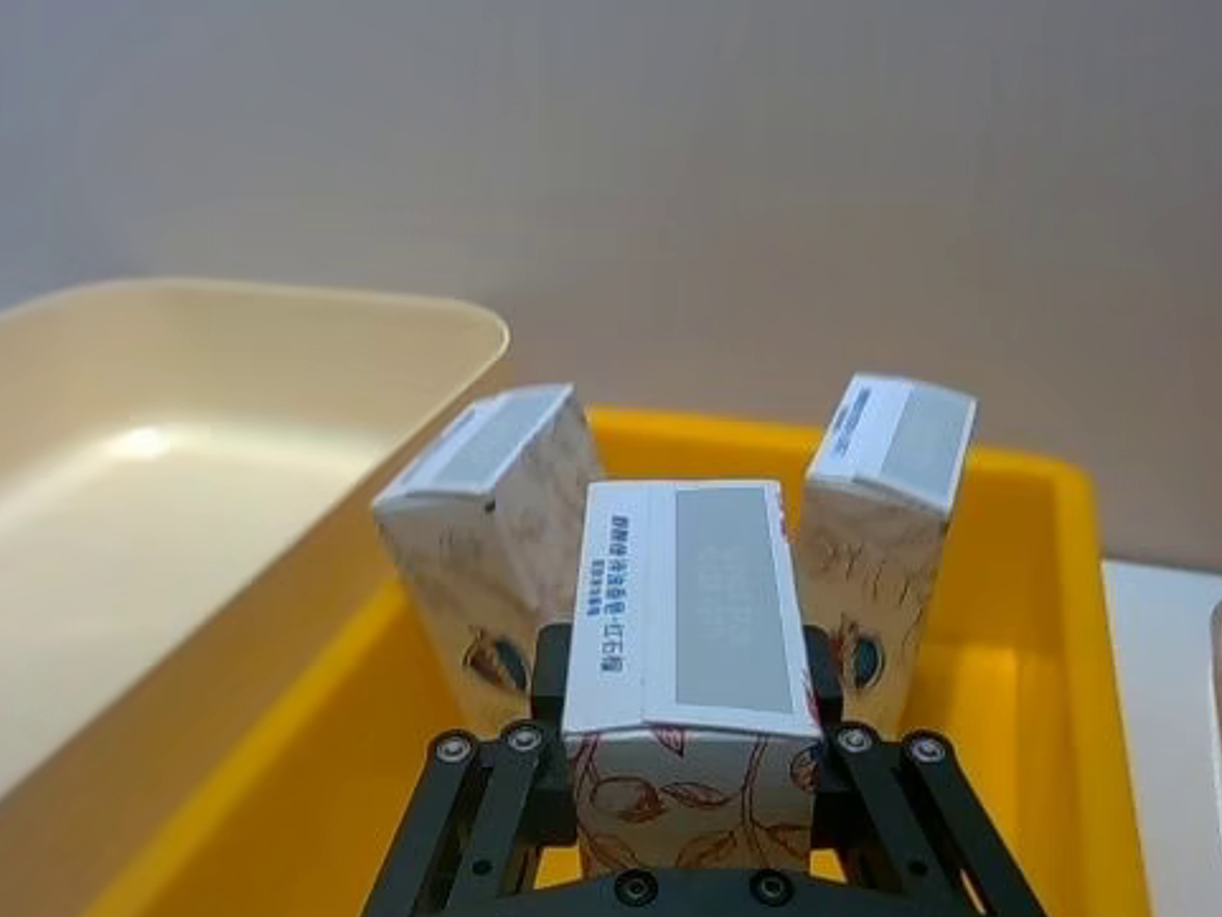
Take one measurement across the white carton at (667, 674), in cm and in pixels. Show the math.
Actual size ≈ 3.4 cm
Endpoints: (569, 676), (805, 673)
Size in the image = √((805 − 569)² + (676 − 673)²) = 236 px
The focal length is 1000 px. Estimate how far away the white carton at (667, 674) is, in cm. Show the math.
Distance from the camera = focal length × actual size ÷ size in the image = 1000 × 3.4 ÷ 236 = 14.4 cm
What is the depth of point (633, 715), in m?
0.142
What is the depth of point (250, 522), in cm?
42.8
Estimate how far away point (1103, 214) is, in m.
0.327
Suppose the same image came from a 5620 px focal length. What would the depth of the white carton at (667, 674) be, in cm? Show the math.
Distance from the camera = focal length × actual size ÷ size in the image = 5620 × 3.4 ÷ 236 = 81.0 cm
